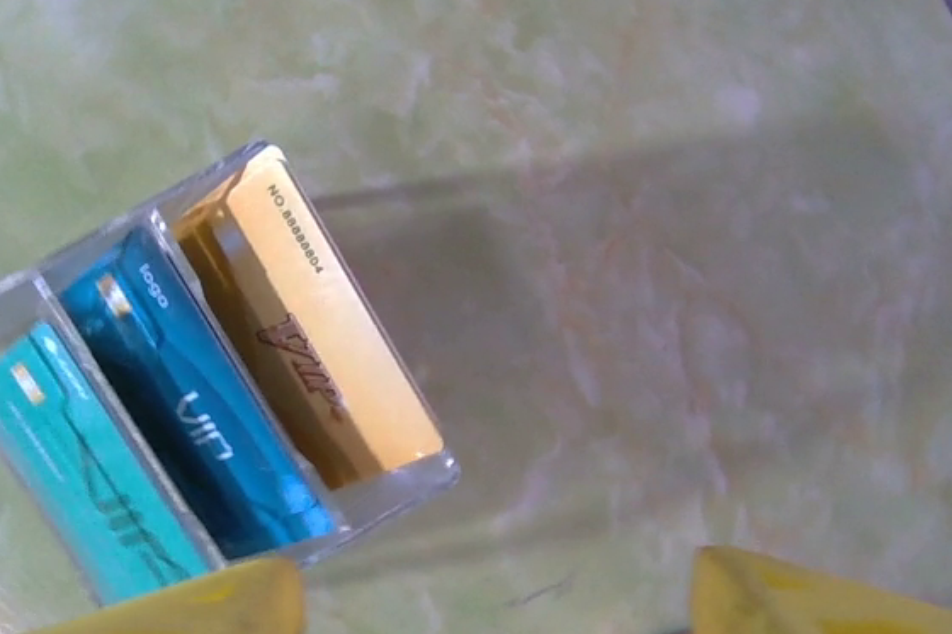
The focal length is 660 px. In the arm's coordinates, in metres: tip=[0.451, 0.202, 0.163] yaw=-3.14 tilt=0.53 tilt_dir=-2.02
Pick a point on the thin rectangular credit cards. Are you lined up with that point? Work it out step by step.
Thin rectangular credit cards: pixel (209, 408)
Spot straight below the gripper: (414, 476)
Gap right in the picture: about -0.053 m
Gap up in the picture: about 0.019 m
Picture right, in the arm's axes = (cos(yaw), sin(yaw)) = (cos(-3.14), sin(-3.14)) = (-1.000, -0.002)
Picture up, in the arm's axes = (-sin(yaw), cos(yaw)) = (0.002, -1.000)
Move = gap right * picture right + gap up * picture up = -0.053 * (-1.000, -0.002) + 0.019 * (0.002, -1.000) = (0.053, -0.019) m
Goal = tip + move = (0.451, 0.202) + (0.053, -0.019) = (0.504, 0.183) m
Distance to move = sqrt(0.053^2 + (-0.019)^2) = 0.056 m
Lined up (within 0.02 m)? 0.056 >= 0.02, so no
